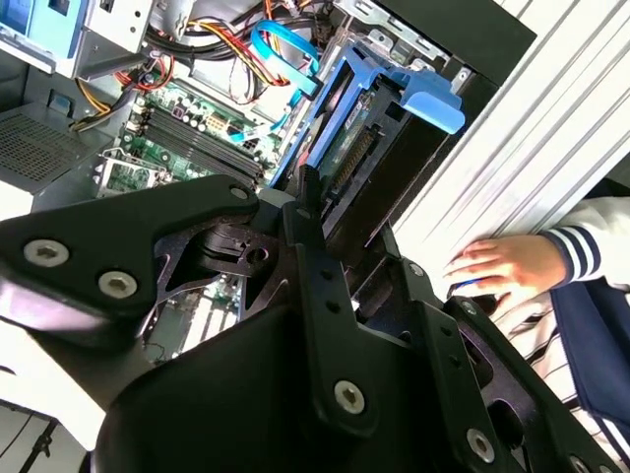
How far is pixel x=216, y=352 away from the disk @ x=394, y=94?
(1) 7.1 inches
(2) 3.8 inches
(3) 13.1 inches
(2)
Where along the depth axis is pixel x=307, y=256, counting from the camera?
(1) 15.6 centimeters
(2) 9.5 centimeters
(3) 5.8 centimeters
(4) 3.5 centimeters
(2)
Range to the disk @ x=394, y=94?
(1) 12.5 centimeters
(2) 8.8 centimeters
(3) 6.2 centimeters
(1)
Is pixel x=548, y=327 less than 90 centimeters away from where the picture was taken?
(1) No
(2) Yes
(2)
